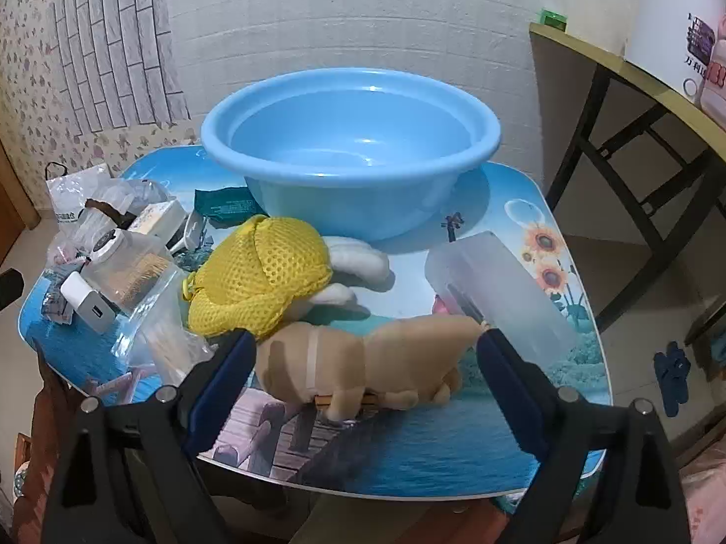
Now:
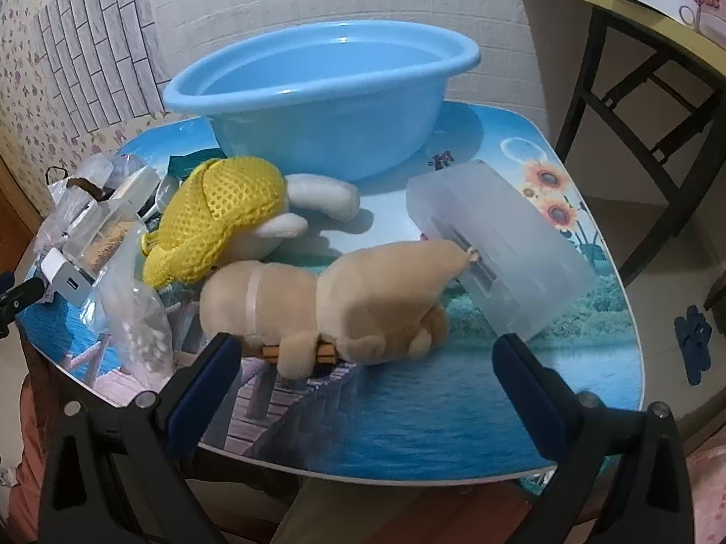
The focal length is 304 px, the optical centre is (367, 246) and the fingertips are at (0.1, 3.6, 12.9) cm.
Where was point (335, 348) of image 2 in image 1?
[377, 398]
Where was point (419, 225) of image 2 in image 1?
[435, 287]
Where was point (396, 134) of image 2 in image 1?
[421, 204]
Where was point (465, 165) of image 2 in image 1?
[478, 237]
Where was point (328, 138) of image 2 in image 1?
[361, 206]
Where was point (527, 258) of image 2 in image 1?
[525, 325]
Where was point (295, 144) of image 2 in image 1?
[332, 209]
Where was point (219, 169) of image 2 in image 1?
[270, 234]
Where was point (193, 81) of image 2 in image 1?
[224, 121]
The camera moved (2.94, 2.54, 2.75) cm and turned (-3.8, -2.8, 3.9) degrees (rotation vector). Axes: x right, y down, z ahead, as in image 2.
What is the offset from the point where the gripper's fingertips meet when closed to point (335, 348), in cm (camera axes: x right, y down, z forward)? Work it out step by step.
Match in image 1: (377, 398)
Lens distortion: small
Corrected for the turn = (377, 398) rotated by (3.8, 2.8, -3.9) degrees = (401, 373)
Disparity in x = 401 - 335 = 66 px
Pixels from centre = 401 - 367 = 34 px
Depth = (focal length * move right - pixels from centre * move ahead) / disparity = (304 * 2.94 - 34 * 2.75) / 66 = (893.76 - 93.5) / 66 = 800.26 / 66 = 12.1 cm
Right of the camera ≈ -1.3 cm
Down from the camera ≈ 4.3 cm
Offset = (right, down, depth) - fingertips = (-1.3, 4.3, 12.1) - (0.1, 3.6, 12.9) = (-1.4, 0.7, -0.8) cm
Between the fingers? yes
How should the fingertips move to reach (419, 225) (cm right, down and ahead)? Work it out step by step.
Match in image 1: (435, 287)
Lens distortion: small
Corrected for the turn = (435, 287) rotated by (3.8, 2.8, -3.9) degrees = (452, 262)
Disparity in y = 262 - 225 = 37 px
Pixels from centre = 262 - 246 = 16 px
Depth = (focal length * move down - pixels from centre * move ahead) / disparity = (304 * 2.54 - 16 * 2.75) / 37 = (772.16 - 44) / 37 = 728.16 / 37 = 19.7 cm
Right of the camera = (x - centre x) * depth / focal length = (419 - 367) * 19.7 / 304 = 3.4 cm
Down from the camera = (y - centre y) * depth / focal length = (225 - 246) * 19.7 / 304 = -1.4 cm
Offset = (right, down, depth) - fingertips = (3.4, -1.4, 19.7) - (0.1, 3.6, 12.9) = (3.3, -5.0, 6.8) cm
Between the fingers? no
